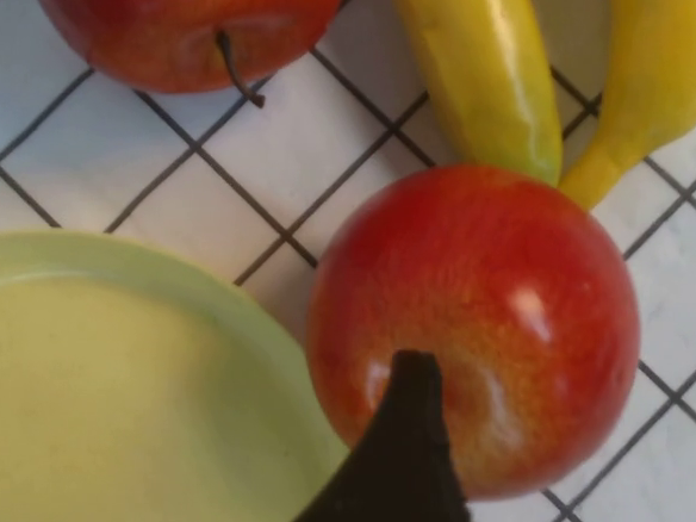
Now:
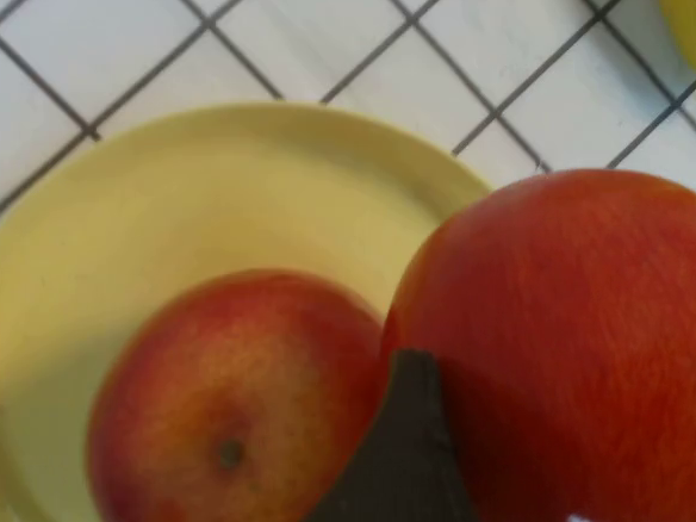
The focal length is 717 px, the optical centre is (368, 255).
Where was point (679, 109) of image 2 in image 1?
hidden
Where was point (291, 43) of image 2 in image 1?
[73, 177]
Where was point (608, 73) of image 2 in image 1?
hidden
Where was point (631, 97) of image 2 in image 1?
hidden
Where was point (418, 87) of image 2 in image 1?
[203, 213]
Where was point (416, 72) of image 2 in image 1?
[200, 198]
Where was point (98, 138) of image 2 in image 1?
out of view
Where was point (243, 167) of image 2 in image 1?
[20, 303]
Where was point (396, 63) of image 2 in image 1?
[179, 191]
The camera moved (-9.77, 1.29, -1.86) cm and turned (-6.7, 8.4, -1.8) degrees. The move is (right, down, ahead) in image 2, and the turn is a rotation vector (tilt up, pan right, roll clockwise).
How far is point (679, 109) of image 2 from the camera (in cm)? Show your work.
Match in image 1: hidden, so can't triangulate
Depth by eye ≈ 23.9 cm
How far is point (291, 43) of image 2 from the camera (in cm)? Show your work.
Match in image 1: (73, 177)
Lens distortion: small
Without the rotation = (73, 177) rotated by (6.7, -8.4, 1.8) degrees = (-63, 69)
Disparity in x = -63 - 291 = -354 px
Pixels from centre = -63 - 368 = -431 px
Depth = (focal length · move right - pixels from centre · move ahead) / disparity = (717 · (-9.77) - (-431) · (-1.86)) / (-354) = (-7005.09 - 801.66) / (-354) = -7806.75 / (-354) = 22.1 cm
